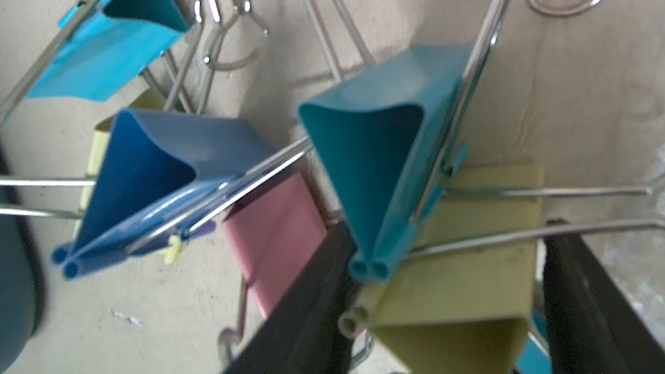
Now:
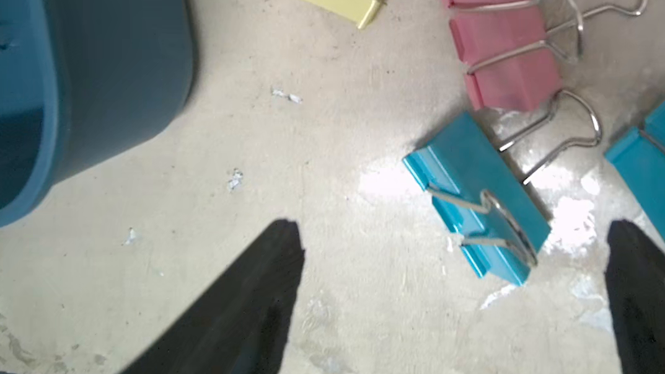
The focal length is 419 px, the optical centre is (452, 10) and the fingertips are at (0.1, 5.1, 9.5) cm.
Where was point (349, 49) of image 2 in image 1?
[173, 272]
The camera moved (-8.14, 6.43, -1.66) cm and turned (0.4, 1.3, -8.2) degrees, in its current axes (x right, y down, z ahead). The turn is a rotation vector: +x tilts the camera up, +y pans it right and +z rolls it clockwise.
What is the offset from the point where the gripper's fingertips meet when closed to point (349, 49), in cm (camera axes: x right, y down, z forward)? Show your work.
Match in image 1: (173, 272)
Lens distortion: small
Without the rotation = (173, 272) rotated by (-0.4, -1.3, 8.2) degrees = (122, 236)
Shift in x = 122 - 349 = -227 px
Pixels from centre = 122 - 452 = -330 px
Depth = (focal length * move right - pixels from centre * move ahead) / shift = (419 * (-8.14) - (-330) * (-1.66)) / (-227) = (-3410.66 - 547.8) / (-227) = -3958.46 / (-227) = 17.4 cm
Right of the camera = (x - centre x) * depth / focal length = (349 - 452) * 17.4 / 419 = -4.3 cm
Down from the camera = (y - centre y) * depth / focal length = (49 - 10) * 17.4 / 419 = 1.6 cm
Offset = (right, down, depth) - fingertips = (-4.3, 1.6, 17.4) - (0.1, 5.1, 9.5) = (-4.4, -3.5, 7.9) cm
Between the fingers? no
